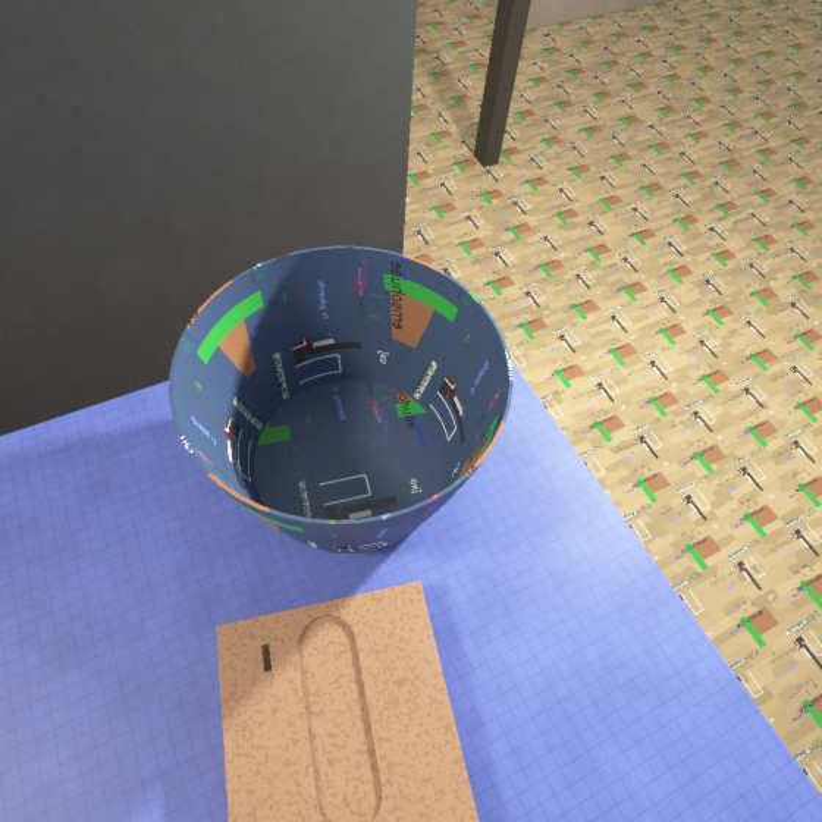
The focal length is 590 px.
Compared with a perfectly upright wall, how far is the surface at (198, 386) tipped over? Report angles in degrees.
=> 11
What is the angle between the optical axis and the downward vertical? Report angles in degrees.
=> 32
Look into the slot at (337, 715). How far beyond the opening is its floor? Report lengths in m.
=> 0.003
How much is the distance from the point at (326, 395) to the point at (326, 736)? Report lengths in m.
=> 0.290
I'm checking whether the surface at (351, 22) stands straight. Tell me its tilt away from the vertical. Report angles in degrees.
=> 0
